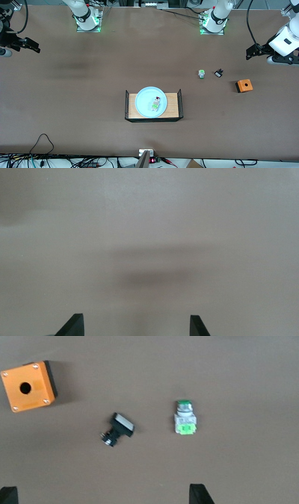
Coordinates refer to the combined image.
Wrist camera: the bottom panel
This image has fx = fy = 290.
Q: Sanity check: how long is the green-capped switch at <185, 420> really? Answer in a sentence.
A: The true length of the green-capped switch at <185, 420>, not its pixel size, is 6.8 centimetres.
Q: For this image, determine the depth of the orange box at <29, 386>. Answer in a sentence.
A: From the lens, the orange box at <29, 386> is about 51.7 centimetres away.
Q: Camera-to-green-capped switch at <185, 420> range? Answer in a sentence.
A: The green-capped switch at <185, 420> has a depth from the camera of 55.4 centimetres.
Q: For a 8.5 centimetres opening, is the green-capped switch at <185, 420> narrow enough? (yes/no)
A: Yes
